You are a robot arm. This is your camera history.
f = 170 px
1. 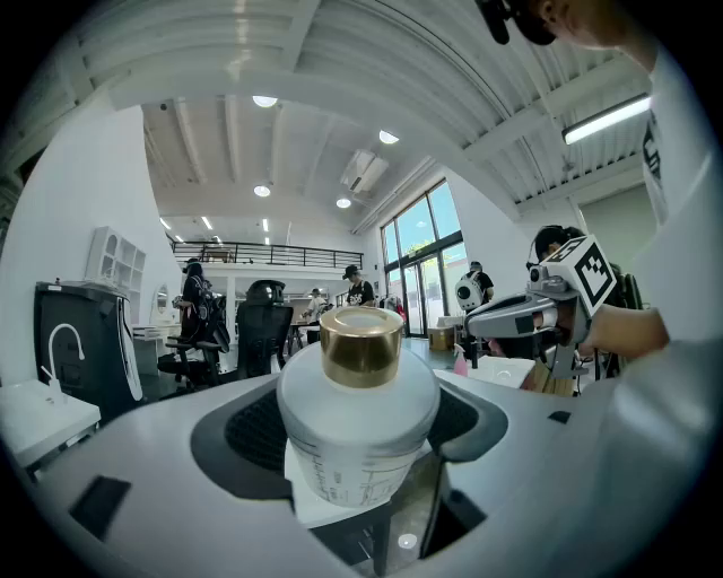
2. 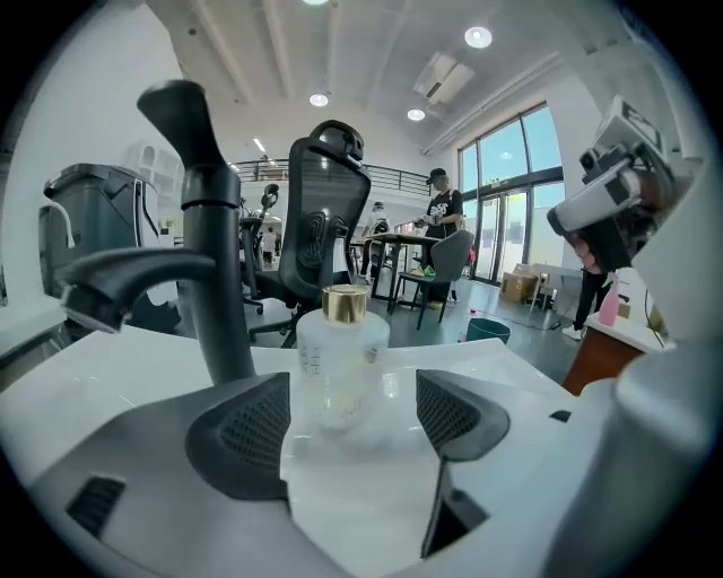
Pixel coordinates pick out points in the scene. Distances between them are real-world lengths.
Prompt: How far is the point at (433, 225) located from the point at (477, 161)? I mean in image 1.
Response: 10.6 ft

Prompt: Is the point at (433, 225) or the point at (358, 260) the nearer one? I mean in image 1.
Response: the point at (433, 225)

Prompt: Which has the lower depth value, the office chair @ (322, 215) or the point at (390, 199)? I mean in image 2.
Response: the office chair @ (322, 215)

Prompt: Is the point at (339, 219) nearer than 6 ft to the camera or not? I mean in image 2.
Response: yes

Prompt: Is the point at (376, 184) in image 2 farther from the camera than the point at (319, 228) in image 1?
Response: no

